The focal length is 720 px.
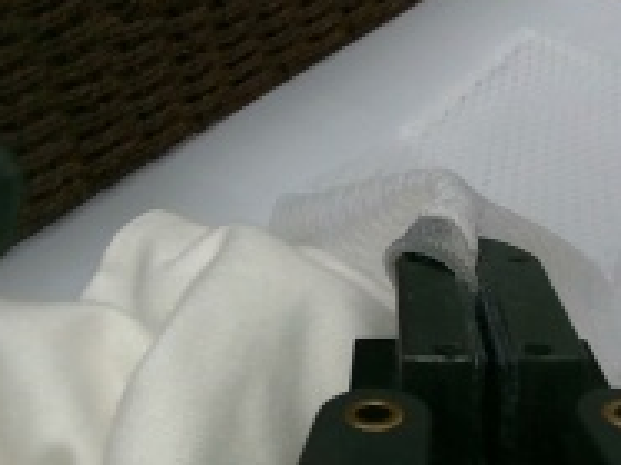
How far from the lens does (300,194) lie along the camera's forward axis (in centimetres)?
30.5

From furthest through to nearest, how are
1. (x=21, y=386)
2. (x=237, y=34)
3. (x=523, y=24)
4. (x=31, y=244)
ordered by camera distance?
(x=523, y=24) → (x=237, y=34) → (x=31, y=244) → (x=21, y=386)

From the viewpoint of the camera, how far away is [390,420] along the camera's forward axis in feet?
0.232

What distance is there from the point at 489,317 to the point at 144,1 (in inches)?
9.97

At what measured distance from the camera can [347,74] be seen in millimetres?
371

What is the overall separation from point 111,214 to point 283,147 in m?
0.079

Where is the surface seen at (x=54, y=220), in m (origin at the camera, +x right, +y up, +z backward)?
(-0.104, 0.005, -0.312)

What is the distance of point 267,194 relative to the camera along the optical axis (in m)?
0.308

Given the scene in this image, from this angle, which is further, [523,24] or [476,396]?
[523,24]

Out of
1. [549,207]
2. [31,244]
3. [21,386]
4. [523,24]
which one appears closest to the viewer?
[21,386]

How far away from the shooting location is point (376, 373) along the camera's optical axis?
8.5cm

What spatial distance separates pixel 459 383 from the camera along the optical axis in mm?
76

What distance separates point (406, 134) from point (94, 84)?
13.2 centimetres

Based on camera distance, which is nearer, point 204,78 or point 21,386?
point 21,386

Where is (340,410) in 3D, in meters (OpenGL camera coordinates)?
(0.003, -0.018, -0.071)

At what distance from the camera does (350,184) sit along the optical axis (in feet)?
0.999

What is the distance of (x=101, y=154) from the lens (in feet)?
1.030

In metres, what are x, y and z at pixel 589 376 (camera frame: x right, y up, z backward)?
(0.030, -0.016, -0.074)

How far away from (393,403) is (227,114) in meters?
0.294

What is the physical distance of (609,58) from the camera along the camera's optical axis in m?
0.350

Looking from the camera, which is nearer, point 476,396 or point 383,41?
point 476,396

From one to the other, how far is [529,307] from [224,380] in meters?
0.054

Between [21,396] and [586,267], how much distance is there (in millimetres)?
183
